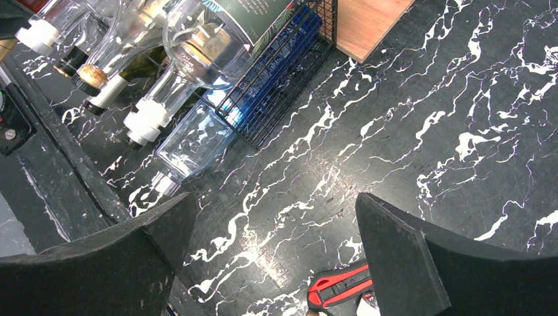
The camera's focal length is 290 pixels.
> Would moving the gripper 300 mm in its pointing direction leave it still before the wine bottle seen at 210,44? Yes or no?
no
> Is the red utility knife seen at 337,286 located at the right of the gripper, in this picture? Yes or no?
yes
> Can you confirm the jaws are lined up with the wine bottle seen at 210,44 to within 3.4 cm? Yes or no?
no
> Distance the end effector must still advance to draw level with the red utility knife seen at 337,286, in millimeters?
The along-axis distance from the fingertips to the red utility knife seen at 337,286 works out to 25 mm.
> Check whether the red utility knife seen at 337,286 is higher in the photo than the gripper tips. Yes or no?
No.
